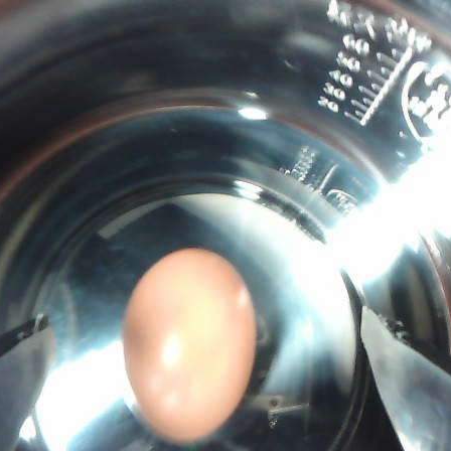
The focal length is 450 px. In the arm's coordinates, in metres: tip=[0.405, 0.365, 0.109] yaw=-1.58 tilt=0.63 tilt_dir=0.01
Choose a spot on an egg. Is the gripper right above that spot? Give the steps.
Egg: at (186, 343)
Going straight down, the gripper lands at: (211, 328)
Offset right in the image ≈ -0.006 m
Offset up in the image ≈ -0.005 m
Image right, in the arm's axes = (cos(yaw), sin(yaw)) = (cos(-1.58), sin(-1.58)) = (-0.009, -1.000)
Image up, in the arm's axes = (-sin(yaw), cos(yaw)) = (1.000, -0.009)
Move = offset right × image right + offset up × image up = -0.006 × (-0.009, -1.000) + (-0.005) × (1.000, -0.009) = (-0.005, 0.006) m
Goal = tip + move = (0.405, 0.365) + (-0.005, 0.006) = (0.400, 0.371) m
Distance to move = √((-0.005)² + 0.006²) = 0.008 m
Lined up (within 0.02 m)? 0.008 < 0.02, so yes
